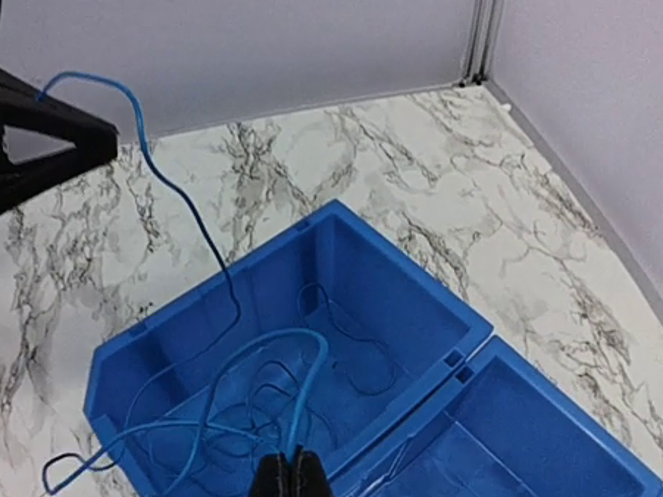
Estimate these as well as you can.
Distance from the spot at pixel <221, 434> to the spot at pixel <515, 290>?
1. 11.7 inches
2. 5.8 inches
1. 11.7 inches
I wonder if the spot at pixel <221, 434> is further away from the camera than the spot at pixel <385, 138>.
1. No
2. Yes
1. No
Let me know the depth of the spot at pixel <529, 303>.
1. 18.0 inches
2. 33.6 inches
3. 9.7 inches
1. 18.0 inches
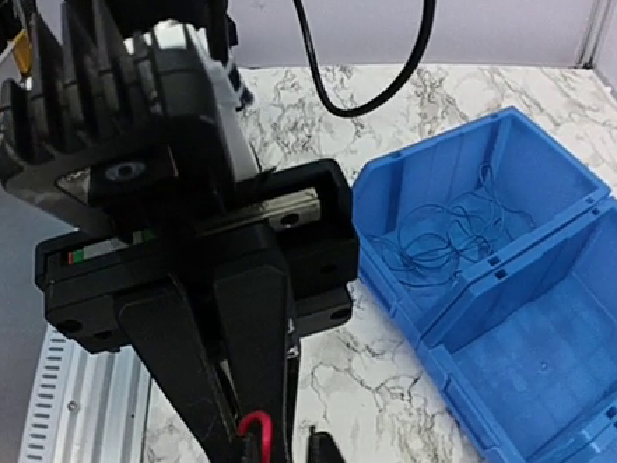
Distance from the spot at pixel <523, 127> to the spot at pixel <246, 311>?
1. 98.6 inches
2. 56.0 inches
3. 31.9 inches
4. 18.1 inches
4. 18.1 inches
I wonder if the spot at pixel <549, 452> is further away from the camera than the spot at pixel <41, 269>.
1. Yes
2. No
1. Yes
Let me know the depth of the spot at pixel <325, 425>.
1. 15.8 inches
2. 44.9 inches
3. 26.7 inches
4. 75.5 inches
1. 15.8 inches
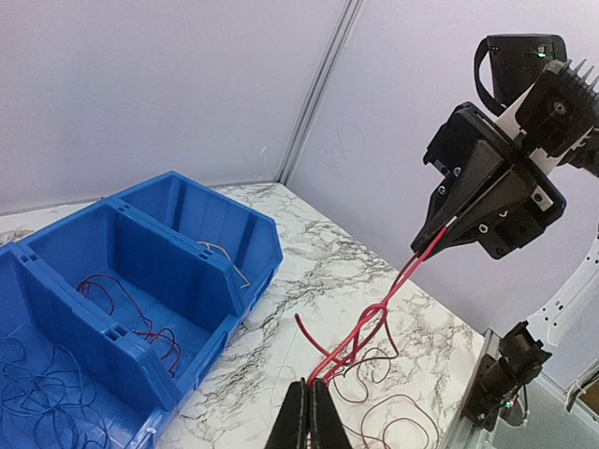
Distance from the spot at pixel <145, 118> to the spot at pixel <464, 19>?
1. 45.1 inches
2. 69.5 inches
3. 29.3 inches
3. 29.3 inches
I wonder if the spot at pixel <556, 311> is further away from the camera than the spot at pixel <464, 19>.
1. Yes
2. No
2. No
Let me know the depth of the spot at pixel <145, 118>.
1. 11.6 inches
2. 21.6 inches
2. 21.6 inches
